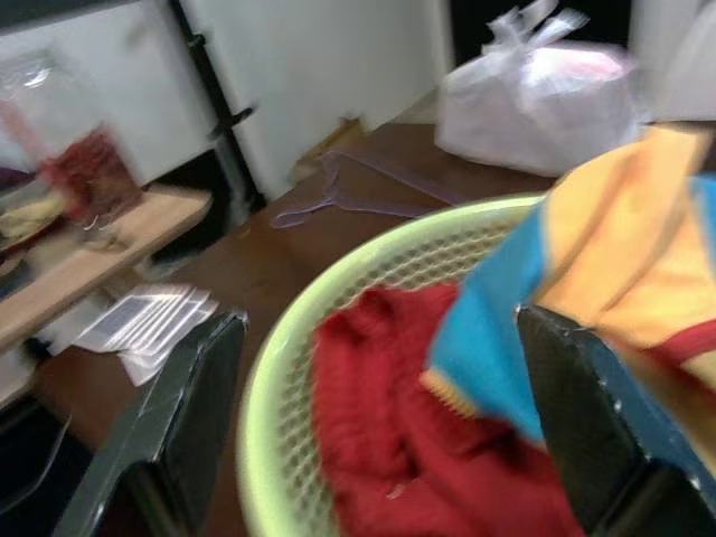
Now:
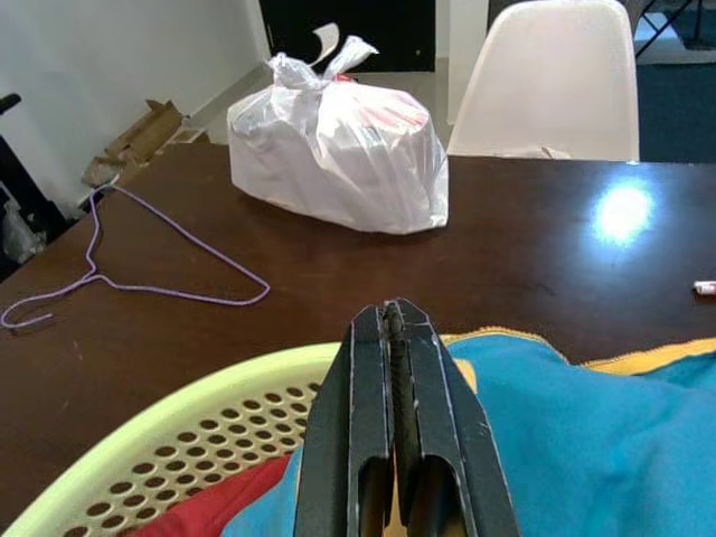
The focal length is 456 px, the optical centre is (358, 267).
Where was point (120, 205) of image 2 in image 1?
[343, 162]
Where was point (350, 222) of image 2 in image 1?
[539, 168]
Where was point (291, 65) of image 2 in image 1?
[507, 28]
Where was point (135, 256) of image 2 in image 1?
[360, 191]
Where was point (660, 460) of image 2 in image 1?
out of view
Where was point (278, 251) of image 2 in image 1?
[474, 188]
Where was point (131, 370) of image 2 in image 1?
hidden
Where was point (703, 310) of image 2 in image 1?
out of view
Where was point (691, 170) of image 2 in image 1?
out of view
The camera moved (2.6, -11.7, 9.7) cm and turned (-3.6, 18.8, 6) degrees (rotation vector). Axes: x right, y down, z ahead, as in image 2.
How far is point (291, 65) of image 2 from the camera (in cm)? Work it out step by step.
In image 1: (507, 28)
Lens distortion: small
Corrected for the turn = (507, 28) rotated by (3.6, -18.8, -6) degrees = (328, -5)
Shift in y = -5 - 65 = -70 px
Pixels from centre = -5 - 267 = -272 px
Depth = (focal length × move down - pixels from centre × move ahead) / shift = (456 × (-11.7) - (-272) × 9.7) / (-70) = (-5335.2 - (-2638.4)) / (-70) = -2696.8 / (-70) = 38.5 cm
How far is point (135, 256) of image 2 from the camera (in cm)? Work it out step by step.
In image 1: (360, 191)
Lens distortion: small
Corrected for the turn = (360, 191) rotated by (3.6, -18.8, -6) degrees = (194, 164)
Shift in y = 164 - 256 = -92 px
Pixels from centre = 164 - 267 = -103 px
Depth = (focal length × move down - pixels from centre × move ahead) / shift = (456 × (-11.7) - (-103) × 9.7) / (-92) = (-5335.2 - (-999.1)) / (-92) = -4336.1 / (-92) = 47.1 cm
